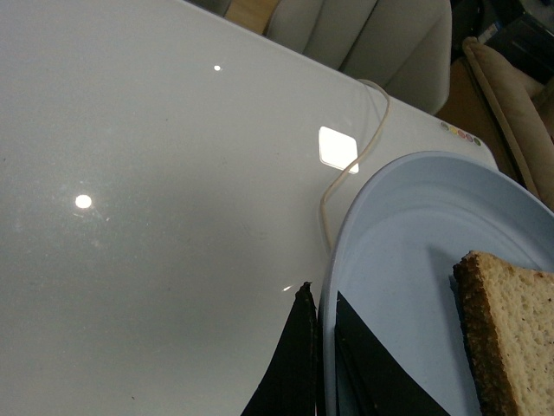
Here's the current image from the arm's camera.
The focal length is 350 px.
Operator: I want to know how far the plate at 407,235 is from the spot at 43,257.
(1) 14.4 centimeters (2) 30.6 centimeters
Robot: (2)
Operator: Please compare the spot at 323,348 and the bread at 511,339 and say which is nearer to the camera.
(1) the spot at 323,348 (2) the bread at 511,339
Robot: (1)
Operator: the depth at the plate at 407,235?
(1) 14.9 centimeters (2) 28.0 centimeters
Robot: (1)
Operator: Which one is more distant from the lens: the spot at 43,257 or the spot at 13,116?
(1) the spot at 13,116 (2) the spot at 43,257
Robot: (1)
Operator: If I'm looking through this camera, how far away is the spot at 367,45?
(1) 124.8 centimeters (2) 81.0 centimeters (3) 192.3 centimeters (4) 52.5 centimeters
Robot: (2)
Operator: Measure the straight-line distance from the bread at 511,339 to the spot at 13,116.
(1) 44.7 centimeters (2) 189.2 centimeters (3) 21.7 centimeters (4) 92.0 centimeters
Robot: (1)
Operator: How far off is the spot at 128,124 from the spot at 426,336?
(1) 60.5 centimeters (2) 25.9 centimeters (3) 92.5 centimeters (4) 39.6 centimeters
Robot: (4)
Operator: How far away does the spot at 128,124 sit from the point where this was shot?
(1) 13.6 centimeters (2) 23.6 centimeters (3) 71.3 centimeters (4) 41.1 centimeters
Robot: (4)
